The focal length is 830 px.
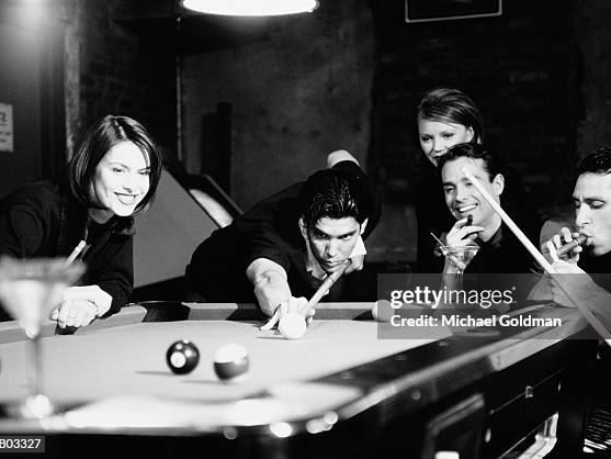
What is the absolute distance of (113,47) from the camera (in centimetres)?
510

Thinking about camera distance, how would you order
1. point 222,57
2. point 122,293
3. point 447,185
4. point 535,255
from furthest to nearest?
point 222,57, point 447,185, point 122,293, point 535,255

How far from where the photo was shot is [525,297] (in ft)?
9.09

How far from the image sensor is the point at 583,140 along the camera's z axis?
4.65 m

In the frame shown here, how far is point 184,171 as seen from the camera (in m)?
4.90

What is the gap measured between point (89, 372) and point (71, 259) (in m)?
0.80

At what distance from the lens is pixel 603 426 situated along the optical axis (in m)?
2.43

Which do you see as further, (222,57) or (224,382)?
(222,57)

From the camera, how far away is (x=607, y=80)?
4.63 m

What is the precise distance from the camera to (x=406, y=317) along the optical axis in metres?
2.07

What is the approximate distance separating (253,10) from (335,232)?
0.79 metres

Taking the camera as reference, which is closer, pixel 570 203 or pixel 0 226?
pixel 0 226

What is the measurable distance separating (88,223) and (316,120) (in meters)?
3.01

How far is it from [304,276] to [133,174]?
2.21ft

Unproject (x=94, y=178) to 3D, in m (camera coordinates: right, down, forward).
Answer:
(-0.62, -0.15, 2.46)

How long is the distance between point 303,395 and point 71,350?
767 millimetres

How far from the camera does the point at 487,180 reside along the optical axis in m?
2.86

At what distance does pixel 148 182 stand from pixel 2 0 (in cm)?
253

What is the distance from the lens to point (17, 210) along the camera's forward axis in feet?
7.71

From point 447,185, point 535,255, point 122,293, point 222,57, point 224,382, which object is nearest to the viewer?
point 224,382

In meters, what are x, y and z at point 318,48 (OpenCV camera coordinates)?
(0.08, -1.16, 5.32)

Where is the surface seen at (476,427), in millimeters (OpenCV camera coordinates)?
(314, 364, 1515)

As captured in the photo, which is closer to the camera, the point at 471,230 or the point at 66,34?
the point at 471,230
